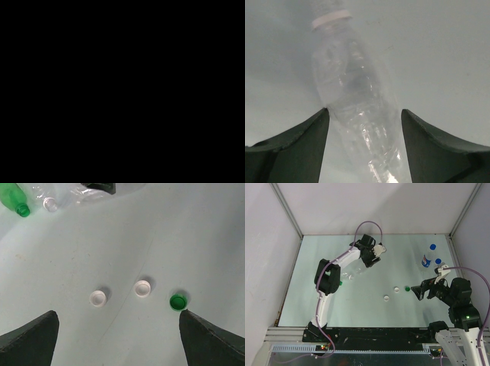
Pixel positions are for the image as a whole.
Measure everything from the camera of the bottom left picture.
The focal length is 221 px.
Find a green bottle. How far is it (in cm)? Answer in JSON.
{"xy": [7, 192], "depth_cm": 52.8}
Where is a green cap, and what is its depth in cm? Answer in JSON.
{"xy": [178, 301], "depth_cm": 39.3}
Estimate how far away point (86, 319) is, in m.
0.423
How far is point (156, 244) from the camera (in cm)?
44.7
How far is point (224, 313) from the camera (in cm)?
37.3
